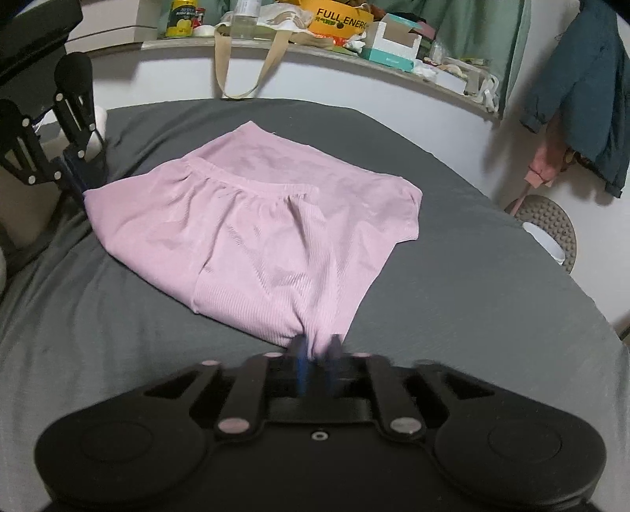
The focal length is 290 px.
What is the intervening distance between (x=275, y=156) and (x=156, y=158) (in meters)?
0.158

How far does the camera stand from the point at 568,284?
30.2 centimetres

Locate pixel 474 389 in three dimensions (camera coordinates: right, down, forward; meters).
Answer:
(0.044, 0.033, 0.071)

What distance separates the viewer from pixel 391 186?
320 mm

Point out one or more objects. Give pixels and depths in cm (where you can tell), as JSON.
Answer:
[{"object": "dark teal jacket", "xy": [582, 102]}, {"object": "cluttered shelf", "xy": [393, 67], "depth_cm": 70.3}, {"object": "dark grey bedsheet", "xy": [453, 284], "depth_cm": 24.8}]

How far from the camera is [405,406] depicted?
2.49 inches

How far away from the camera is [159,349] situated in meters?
0.148

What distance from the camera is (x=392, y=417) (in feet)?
0.194

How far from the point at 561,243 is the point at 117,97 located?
5.675 feet

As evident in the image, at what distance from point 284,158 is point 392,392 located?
13.14 inches

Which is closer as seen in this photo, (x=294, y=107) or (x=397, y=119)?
(x=294, y=107)

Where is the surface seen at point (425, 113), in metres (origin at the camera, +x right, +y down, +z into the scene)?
(0.356, -0.540, 0.844)

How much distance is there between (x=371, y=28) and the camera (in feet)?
2.267

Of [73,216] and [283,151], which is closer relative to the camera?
[73,216]

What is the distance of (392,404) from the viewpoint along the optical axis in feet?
0.212

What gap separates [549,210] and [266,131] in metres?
1.347

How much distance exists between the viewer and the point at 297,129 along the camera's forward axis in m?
0.473
